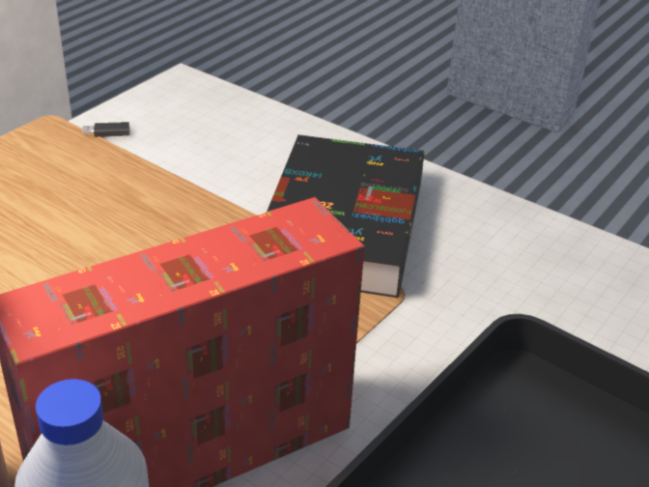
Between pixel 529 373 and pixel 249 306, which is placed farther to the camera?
pixel 529 373

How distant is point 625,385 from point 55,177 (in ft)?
1.807

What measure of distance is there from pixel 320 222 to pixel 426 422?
0.182 meters

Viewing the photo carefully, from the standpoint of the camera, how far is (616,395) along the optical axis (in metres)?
0.709

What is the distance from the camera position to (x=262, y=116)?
1.026m

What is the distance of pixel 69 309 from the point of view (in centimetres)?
51.8

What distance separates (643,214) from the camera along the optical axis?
7.337ft

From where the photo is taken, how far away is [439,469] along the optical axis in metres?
0.649

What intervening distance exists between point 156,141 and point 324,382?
43.5 centimetres

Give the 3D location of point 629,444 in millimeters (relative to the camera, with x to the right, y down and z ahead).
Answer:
(214, 141, 674)

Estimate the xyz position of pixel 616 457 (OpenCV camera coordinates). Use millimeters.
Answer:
(202, 148, 664)

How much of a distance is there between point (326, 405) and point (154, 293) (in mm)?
170

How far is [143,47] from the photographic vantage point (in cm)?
283.2

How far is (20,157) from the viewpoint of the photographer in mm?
939

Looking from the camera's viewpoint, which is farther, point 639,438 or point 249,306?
point 639,438

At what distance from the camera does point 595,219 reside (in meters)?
2.213
